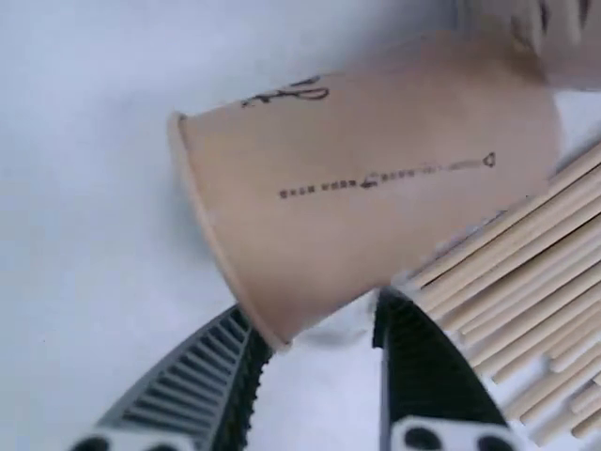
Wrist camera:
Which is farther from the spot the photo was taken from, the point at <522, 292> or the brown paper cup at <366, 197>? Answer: Measured from the camera, the farther of the point at <522, 292> and the brown paper cup at <366, 197> is the point at <522, 292>.
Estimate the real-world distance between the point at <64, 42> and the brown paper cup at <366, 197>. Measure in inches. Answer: The segment joining the point at <64, 42> and the brown paper cup at <366, 197> has a length of 5.1 inches.
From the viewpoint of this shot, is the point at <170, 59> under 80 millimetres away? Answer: No
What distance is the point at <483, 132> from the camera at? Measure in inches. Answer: Looking through the camera, the point at <483, 132> is about 4.3 inches away.
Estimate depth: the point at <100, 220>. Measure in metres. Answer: From the viewpoint of this photo, the point at <100, 220> is 0.177 metres away.
